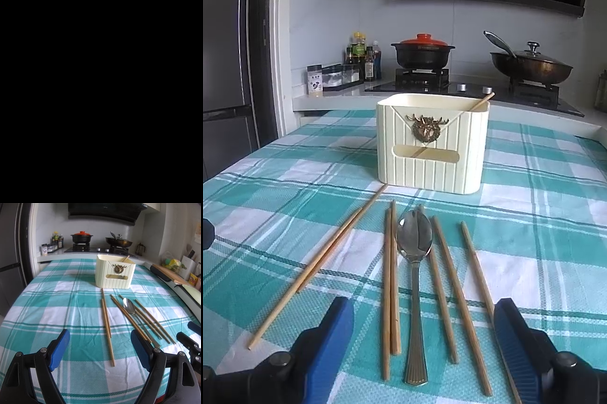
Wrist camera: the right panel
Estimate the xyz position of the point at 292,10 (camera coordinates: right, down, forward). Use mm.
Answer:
(-408, -687, 803)

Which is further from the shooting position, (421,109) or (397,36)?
(397,36)

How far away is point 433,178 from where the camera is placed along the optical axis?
42.4 centimetres

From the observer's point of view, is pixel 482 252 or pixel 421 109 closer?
pixel 482 252

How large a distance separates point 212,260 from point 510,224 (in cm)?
37.9

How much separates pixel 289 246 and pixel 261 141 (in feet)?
2.784

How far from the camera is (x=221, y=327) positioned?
0.208 metres

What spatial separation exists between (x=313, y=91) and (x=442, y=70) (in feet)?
1.670

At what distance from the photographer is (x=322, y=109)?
943 mm

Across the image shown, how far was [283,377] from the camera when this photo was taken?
6.5 centimetres

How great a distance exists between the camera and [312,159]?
1.810ft

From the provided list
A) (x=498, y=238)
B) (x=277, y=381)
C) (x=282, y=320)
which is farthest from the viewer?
(x=498, y=238)

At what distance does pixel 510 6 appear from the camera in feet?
3.461

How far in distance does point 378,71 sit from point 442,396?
142.2 centimetres

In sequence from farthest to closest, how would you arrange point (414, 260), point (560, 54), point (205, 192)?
point (560, 54) → point (205, 192) → point (414, 260)

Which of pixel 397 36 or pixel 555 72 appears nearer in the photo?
pixel 555 72

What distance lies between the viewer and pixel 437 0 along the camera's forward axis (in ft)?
3.732

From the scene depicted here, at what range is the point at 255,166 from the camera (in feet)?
1.772

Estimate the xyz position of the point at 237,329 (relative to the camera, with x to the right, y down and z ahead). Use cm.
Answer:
(-15.3, 11.0, 20.9)

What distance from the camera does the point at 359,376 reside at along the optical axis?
0.180 m

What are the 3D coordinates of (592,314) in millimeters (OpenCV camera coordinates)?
(178, 104, 217)

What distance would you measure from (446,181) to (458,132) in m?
0.076

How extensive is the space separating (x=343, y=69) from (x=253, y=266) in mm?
992
